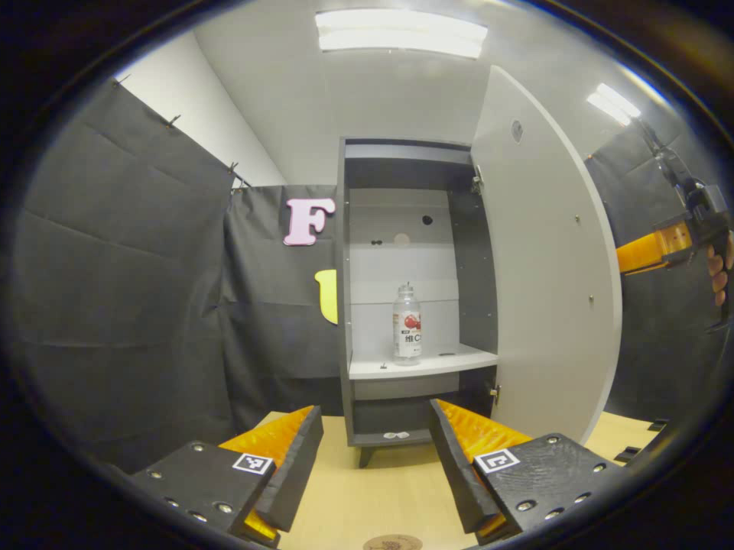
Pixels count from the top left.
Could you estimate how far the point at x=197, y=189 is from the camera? 101 cm
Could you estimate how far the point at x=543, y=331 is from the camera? 37 cm
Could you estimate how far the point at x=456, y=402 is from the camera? 67 cm
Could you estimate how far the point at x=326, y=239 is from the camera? 136 cm
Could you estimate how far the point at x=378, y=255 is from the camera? 88 cm
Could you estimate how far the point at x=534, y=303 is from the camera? 40 cm
